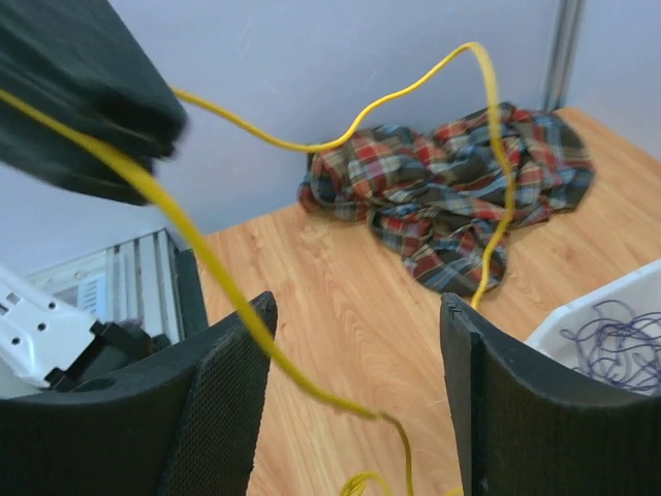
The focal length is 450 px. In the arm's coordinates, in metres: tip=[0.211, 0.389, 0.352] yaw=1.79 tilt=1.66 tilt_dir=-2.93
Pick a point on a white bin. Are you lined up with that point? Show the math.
White bin: pixel (656, 289)
Where the gripper would land, going straight down: below the image
Offset right in the image ≈ 0.276 m
Offset up in the image ≈ 0.202 m
Image right, in the arm's axes = (cos(yaw), sin(yaw)) = (cos(1.79), sin(1.79)) = (-0.217, 0.976)
Image up, in the arm's axes = (-sin(yaw), cos(yaw)) = (-0.976, -0.217)
Move = offset right × image right + offset up × image up = 0.276 × (-0.217, 0.976) + 0.202 × (-0.976, -0.217) = (-0.257, 0.226) m
Goal = tip + move = (0.211, 0.389) + (-0.257, 0.226) = (-0.046, 0.615) m
Distance to move = √((-0.257)² + 0.226²) = 0.342 m
Lined up (within 0.02 m)? 0.342 ≥ 0.02, so no
